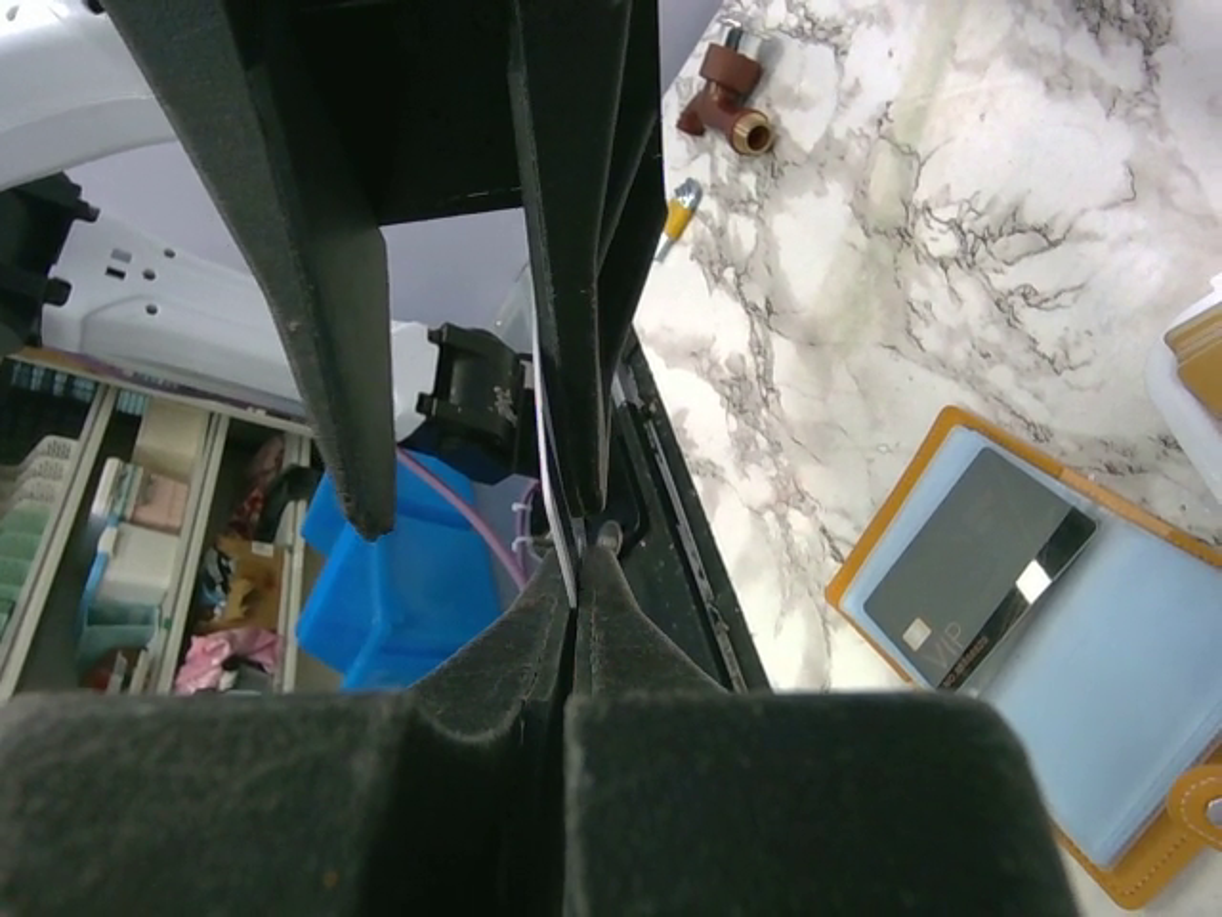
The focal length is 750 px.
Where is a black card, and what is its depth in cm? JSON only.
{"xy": [1003, 535], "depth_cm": 27.8}
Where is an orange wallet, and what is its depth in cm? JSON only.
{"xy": [1186, 816], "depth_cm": 19.3}
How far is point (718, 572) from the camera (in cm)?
42.5
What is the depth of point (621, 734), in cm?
3.2
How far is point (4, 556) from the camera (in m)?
1.98
